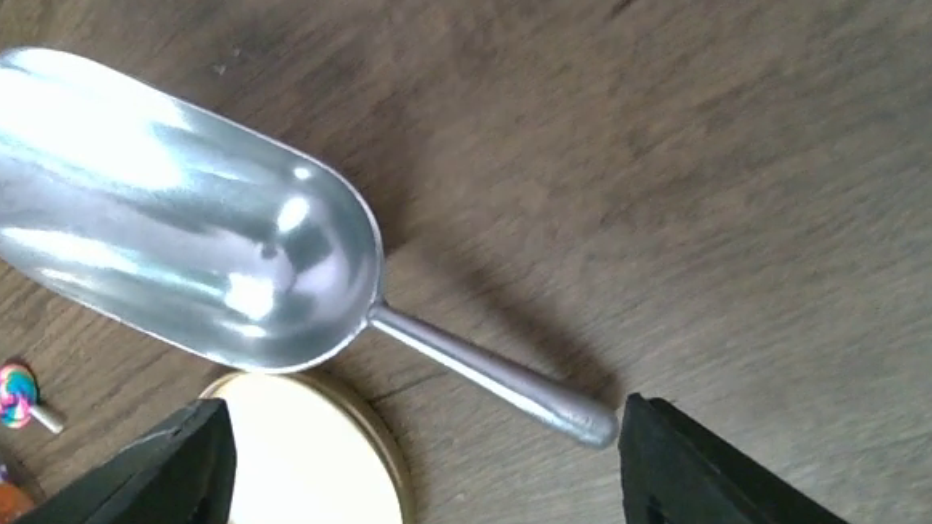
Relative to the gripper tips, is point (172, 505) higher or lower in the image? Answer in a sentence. In the image, point (172, 505) appears lower than the gripper tips.
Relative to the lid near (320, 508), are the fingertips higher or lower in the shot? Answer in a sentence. The fingertips are higher in the shot.
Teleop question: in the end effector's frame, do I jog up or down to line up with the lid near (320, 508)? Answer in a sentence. Move the gripper down.
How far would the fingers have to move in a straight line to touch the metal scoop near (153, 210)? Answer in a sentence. That's about 9.3 cm.
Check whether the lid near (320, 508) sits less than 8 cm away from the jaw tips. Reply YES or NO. NO
